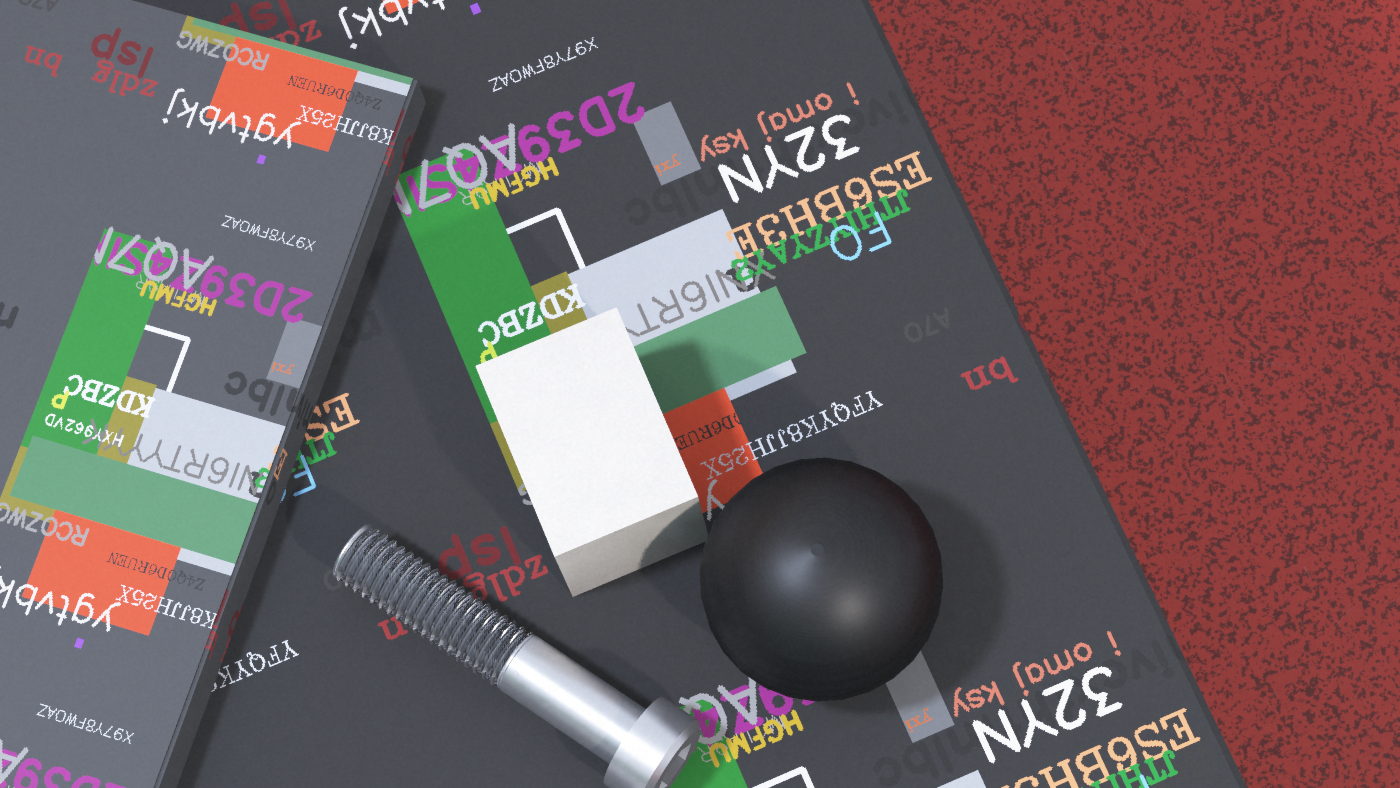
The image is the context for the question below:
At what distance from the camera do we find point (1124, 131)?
1572 mm

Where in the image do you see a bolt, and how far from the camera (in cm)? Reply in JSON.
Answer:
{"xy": [522, 664], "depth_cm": 77.8}

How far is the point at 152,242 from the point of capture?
32.29 inches

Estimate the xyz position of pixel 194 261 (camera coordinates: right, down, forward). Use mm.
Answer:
(-125, -33, 818)

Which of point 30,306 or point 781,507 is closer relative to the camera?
point 781,507

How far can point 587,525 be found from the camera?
766mm

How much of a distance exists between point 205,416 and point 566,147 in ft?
0.375

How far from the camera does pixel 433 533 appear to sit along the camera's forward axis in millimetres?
810

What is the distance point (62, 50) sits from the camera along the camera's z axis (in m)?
0.837

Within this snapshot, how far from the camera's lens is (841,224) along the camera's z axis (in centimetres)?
82.6

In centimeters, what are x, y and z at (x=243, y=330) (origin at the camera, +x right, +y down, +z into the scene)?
(-11.2, -1.6, 81.2)

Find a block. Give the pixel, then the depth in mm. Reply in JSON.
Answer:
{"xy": [594, 452], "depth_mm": 771}

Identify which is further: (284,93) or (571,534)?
(284,93)

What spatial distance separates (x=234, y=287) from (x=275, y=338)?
17 mm

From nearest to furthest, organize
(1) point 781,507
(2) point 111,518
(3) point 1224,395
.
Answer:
1. (1) point 781,507
2. (2) point 111,518
3. (3) point 1224,395

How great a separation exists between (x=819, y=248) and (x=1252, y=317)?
0.752 m

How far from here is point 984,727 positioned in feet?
2.582

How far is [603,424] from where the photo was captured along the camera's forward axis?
773 millimetres

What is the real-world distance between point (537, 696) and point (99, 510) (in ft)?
0.387
